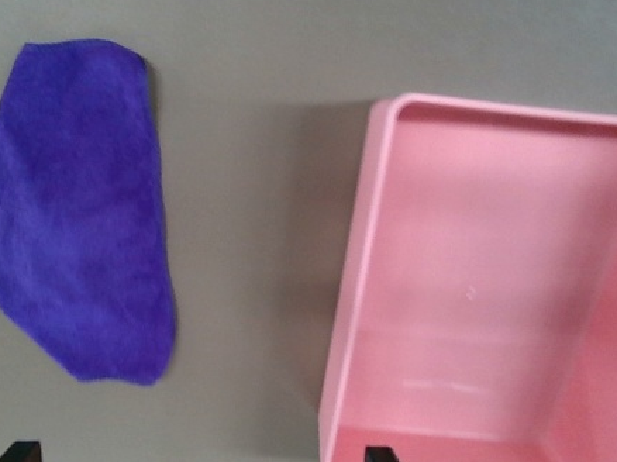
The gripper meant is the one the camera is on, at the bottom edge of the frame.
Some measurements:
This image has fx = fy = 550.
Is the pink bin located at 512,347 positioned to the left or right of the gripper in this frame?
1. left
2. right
2.
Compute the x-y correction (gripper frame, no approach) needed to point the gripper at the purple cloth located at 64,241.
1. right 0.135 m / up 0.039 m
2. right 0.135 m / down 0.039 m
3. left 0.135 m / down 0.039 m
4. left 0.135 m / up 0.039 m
4.
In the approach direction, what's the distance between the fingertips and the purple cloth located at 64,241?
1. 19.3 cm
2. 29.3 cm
2.
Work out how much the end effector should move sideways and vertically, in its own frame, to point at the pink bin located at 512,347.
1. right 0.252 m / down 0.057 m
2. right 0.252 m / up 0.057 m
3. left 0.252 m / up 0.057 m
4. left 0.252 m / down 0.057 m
1.
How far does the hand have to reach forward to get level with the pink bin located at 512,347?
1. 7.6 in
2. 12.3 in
2.
